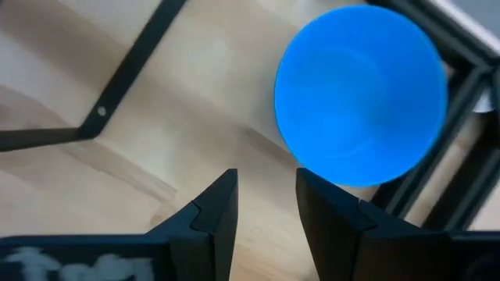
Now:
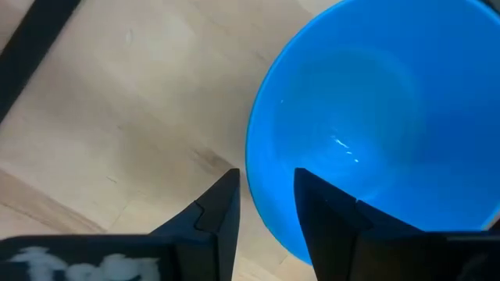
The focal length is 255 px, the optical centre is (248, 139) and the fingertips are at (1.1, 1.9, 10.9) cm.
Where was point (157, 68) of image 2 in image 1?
[208, 73]
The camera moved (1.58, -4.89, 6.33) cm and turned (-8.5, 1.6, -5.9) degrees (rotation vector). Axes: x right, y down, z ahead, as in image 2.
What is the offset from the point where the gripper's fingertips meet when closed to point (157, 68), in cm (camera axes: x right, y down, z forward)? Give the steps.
Same point in image 1: (208, 73)
Lens distortion: small
With the camera's turn undone = (208, 73) rotated by (8.5, -1.6, 5.9) degrees = (208, 26)
Disparity in x = 208 - 157 = 51 px
Pixels from centre = 208 - 248 = -40 px
Depth = (focal length · move right - pixels from centre · move ahead) / disparity = (255 · 1.58 - (-40) · 6.33) / 51 = (402.9 - (-253.2)) / 51 = 656.1 / 51 = 12.9 cm
Right of the camera = (x - centre x) · depth / focal length = (157 - 248) · 12.9 / 255 = -4.6 cm
Down from the camera = (y - centre y) · depth / focal length = (68 - 139) · 12.9 / 255 = -3.6 cm
Offset = (right, down, depth) - fingertips = (-4.6, -3.6, 12.9) - (1.1, 1.9, 10.9) = (-5.7, -5.5, 2.0) cm
Is that point where the fingertips would close? no
